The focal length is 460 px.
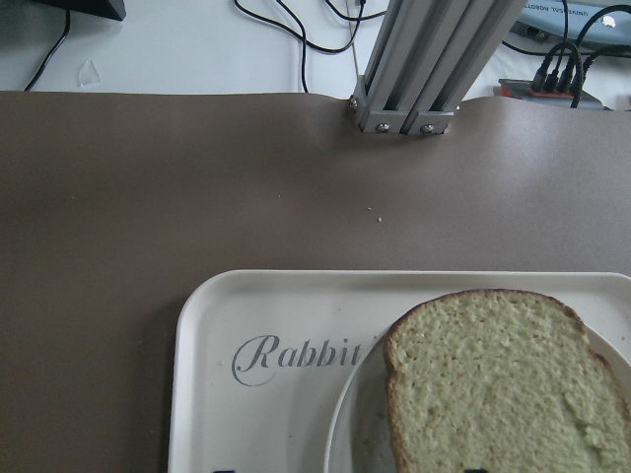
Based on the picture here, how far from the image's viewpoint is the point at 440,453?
20.2 centimetres

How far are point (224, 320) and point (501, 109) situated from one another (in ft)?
0.86

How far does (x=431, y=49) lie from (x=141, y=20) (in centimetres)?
31.7

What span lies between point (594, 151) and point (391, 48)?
0.20 m

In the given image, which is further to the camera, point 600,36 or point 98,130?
point 600,36

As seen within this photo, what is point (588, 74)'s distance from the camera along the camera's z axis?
19.82 inches

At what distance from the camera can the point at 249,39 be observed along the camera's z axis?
457 mm

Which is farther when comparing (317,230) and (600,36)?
(600,36)

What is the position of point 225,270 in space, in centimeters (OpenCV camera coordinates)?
(-5.5, 1.9, 27.7)

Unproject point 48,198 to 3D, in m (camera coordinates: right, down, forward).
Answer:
(-0.161, -0.025, 0.276)

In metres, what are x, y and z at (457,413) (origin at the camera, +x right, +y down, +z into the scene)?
(0.066, 0.081, 0.212)

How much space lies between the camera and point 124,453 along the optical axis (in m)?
0.23

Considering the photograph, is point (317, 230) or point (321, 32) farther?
point (321, 32)

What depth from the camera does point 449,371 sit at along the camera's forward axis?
22.2 centimetres

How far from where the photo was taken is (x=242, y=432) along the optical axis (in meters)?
0.24

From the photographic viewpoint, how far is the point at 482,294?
0.25m

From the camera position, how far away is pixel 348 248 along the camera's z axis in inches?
11.58

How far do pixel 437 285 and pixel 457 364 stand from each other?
7.4 centimetres

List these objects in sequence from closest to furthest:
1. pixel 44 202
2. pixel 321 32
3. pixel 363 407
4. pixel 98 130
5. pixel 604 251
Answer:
1. pixel 363 407
2. pixel 44 202
3. pixel 98 130
4. pixel 604 251
5. pixel 321 32

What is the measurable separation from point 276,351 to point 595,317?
8.25 inches

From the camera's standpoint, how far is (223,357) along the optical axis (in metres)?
0.26

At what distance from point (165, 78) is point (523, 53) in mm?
395

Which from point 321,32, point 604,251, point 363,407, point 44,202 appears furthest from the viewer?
point 321,32
